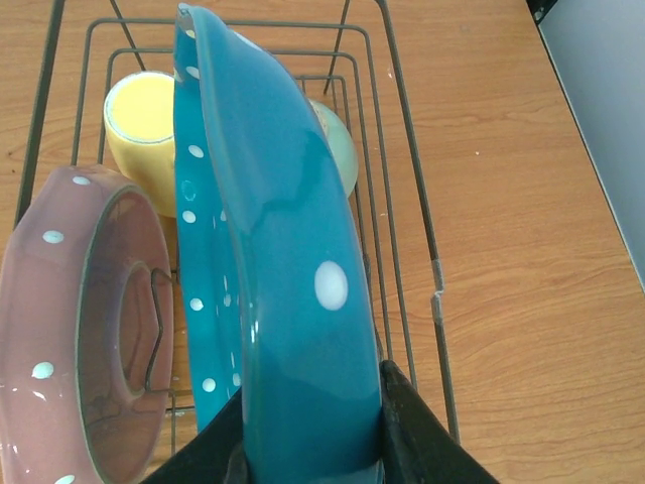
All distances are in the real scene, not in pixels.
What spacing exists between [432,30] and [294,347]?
505 mm

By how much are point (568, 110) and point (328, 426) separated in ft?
1.706

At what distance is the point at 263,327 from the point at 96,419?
0.522 ft

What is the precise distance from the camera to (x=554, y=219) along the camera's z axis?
1.347 ft

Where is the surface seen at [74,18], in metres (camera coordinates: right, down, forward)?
(-0.262, -0.234, 0.412)

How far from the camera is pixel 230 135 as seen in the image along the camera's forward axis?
72 millimetres

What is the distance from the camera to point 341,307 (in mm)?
70

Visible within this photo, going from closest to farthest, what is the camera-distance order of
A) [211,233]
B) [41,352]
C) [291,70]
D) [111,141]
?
1. [41,352]
2. [211,233]
3. [111,141]
4. [291,70]

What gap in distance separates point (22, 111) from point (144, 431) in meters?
0.328

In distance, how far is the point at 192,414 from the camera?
0.311 metres

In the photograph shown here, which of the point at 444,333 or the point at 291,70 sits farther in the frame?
the point at 291,70

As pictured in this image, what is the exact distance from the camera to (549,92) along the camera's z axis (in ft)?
1.522

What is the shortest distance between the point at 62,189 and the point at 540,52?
1.752 ft

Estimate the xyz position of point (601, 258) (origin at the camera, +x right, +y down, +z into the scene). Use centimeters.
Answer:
(28.8, 1.9, 40.3)

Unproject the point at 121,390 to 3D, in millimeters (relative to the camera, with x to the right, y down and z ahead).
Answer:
(-106, 79, 206)

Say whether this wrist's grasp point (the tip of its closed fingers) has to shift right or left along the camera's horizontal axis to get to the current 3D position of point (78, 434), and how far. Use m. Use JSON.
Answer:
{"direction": "left", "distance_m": 0.099}

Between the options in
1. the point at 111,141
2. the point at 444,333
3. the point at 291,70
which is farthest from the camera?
the point at 291,70

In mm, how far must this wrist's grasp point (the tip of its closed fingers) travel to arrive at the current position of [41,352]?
119

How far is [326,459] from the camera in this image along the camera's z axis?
69 millimetres

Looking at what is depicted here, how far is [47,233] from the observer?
161mm

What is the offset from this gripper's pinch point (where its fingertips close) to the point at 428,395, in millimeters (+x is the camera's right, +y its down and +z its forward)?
(91, 102, 244)

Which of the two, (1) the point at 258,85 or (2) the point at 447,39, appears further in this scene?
(2) the point at 447,39

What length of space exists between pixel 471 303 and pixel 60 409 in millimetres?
327

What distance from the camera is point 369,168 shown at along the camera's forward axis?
1.308ft

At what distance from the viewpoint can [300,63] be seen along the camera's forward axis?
43.2 centimetres

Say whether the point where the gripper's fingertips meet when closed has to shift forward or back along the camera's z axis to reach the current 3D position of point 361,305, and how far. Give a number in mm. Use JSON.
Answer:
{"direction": "back", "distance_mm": 24}

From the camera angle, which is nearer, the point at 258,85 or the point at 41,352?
the point at 258,85
